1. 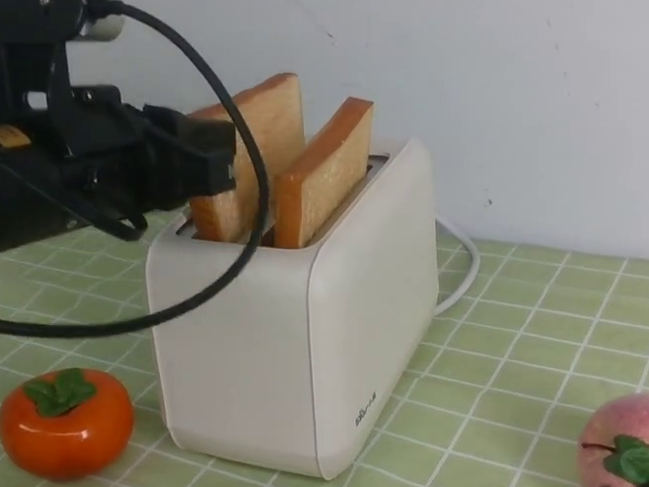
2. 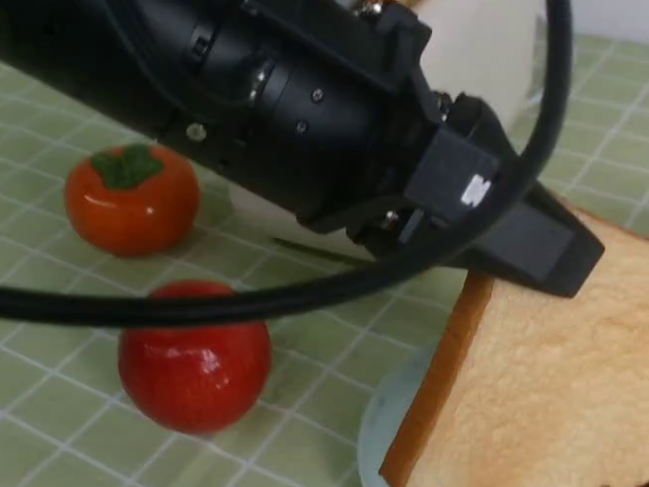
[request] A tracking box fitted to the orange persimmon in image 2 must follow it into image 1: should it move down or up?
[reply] Down.
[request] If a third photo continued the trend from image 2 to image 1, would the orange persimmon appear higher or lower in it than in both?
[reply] Lower.
